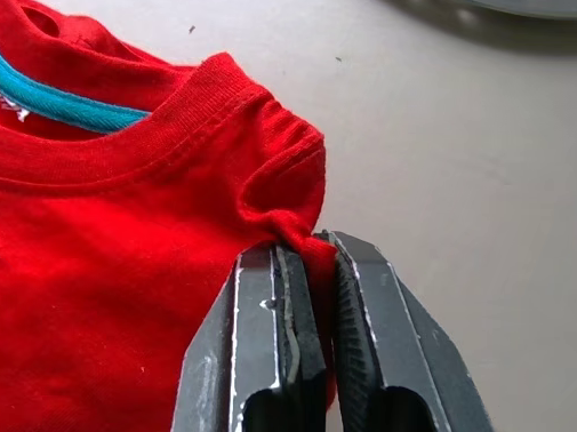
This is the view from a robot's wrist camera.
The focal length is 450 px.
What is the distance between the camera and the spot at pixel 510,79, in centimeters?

19.6

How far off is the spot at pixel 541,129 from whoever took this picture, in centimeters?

18.4

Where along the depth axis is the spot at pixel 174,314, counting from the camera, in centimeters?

11.1

